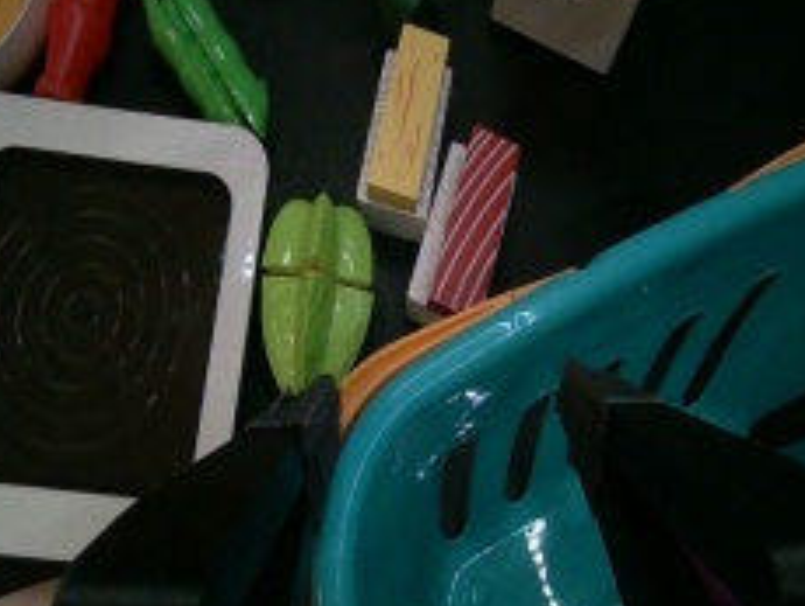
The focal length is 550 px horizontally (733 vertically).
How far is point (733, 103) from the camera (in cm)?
40.2
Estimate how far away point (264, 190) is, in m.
0.31
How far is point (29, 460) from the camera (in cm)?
26.5
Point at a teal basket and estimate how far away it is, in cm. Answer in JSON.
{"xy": [537, 583], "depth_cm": 28.3}
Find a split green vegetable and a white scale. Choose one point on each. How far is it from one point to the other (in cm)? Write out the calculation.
Split green vegetable: pixel (316, 288), depth ≈ 28.6 cm
White scale: pixel (110, 317), depth ≈ 28.2 cm
Gap in the image plane ≈ 10.7 cm
Depth gap = 28.6 − 28.2 = 0.4 cm
Distance = √(gap in the image plane² + depth gap²) = √(10.7² + 0.4²) = 10.7 cm
